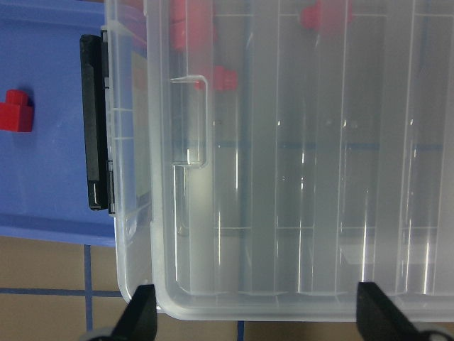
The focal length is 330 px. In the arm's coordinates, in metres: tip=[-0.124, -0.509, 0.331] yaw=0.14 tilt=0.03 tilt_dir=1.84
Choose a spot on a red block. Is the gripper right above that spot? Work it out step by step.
Red block: at (16, 114)
Spot straight below the gripper: (240, 192)
Gap right in the image ≈ -0.303 m
Gap up in the image ≈ 0.119 m
Image right, in the arm's axes = (cos(yaw), sin(yaw)) = (cos(0.14), sin(0.14)) = (0.990, 0.140)
Image up, in the arm's axes = (-sin(yaw), cos(yaw)) = (-0.140, 0.990)
Move = gap right × image right + gap up × image up = -0.303 × (0.990, 0.140) + 0.119 × (-0.140, 0.990) = (-0.317, 0.075) m
New position = tip + move = (-0.124, -0.509) + (-0.317, 0.075) = (-0.441, -0.434) m
Length of the move = √((-0.317)² + 0.075²) = 0.326 m
Lined up (within 0.02 m)? 0.326 ≥ 0.02, so no
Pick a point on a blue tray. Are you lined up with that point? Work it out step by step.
Blue tray: at (43, 179)
Spot straight below the gripper: (240, 192)
Gap right in the image ≈ -0.292 m
Gap up in the image ≈ 0.025 m
Image right, in the arm's axes = (cos(yaw), sin(yaw)) = (cos(0.14), sin(0.14)) = (0.990, 0.140)
Image up, in the arm's axes = (-sin(yaw), cos(yaw)) = (-0.140, 0.990)
Move = gap right × image right + gap up × image up = -0.292 × (0.990, 0.140) + 0.025 × (-0.140, 0.990) = (-0.293, -0.016) m
New position = tip + move = (-0.124, -0.509) + (-0.293, -0.016) = (-0.417, -0.525) m
Length of the move = √((-0.293)² + (-0.016)²) = 0.293 m
Lined up (within 0.02 m)? 0.293 ≥ 0.02, so no
